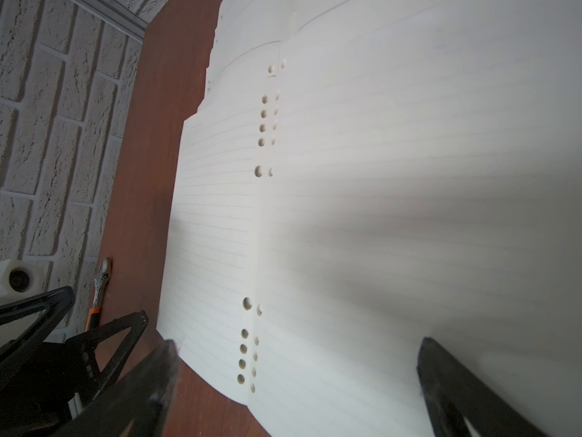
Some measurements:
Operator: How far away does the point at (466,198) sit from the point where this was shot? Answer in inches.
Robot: 3.7
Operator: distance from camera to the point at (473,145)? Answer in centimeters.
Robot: 9.4
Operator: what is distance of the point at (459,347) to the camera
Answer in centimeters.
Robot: 9.3
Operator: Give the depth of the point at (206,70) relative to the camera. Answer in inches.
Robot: 10.9
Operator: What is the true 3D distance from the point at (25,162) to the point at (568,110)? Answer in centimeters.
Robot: 72.1
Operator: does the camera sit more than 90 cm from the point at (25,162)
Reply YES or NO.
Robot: NO
